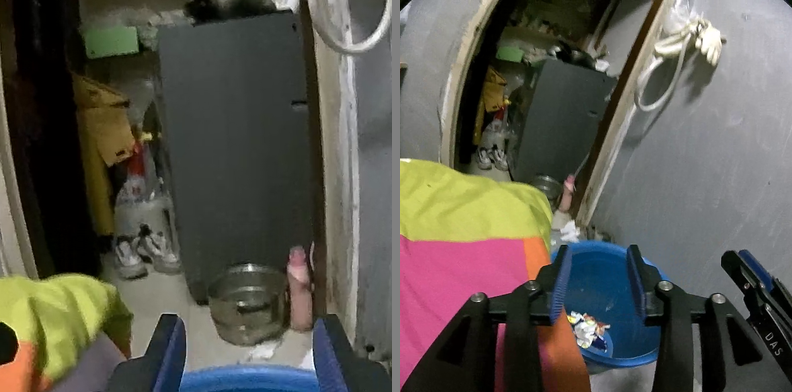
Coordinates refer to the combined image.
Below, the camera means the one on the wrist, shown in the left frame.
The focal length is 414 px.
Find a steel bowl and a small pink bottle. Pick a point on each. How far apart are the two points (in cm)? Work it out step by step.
Steel bowl: at (246, 301), depth ≈ 107.8 cm
Small pink bottle: at (299, 288), depth ≈ 108.2 cm
Offset in the image plane ≈ 14.3 cm
Depth offset = 108.2 - 107.8 = 0.4 cm
Distance = sqrt(offset in the image plane^2 + depth offset^2) = sqrt(14.3^2 + 0.4^2) = 14.3 cm
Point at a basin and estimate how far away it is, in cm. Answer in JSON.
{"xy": [246, 386], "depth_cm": 36.9}
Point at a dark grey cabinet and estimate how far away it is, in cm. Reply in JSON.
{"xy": [239, 146], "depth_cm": 115.7}
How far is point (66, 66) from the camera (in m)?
1.38
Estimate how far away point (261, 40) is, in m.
1.09
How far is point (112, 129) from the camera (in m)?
1.65
